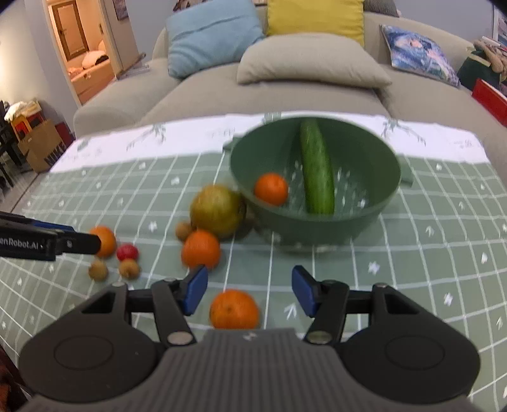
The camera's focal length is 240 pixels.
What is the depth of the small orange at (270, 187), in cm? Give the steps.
Physical span ≈ 4.4 cm
Edges: (256, 182), (288, 194)
Apparent span = √((288 − 256)² + (194 − 182)²) = 34 px
Depth = focal length × physical span / apparent span = 240 × 4.4 / 34 = 31.1 cm
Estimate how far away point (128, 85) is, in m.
0.73
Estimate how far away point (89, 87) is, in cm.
246.0
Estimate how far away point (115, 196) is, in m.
0.39
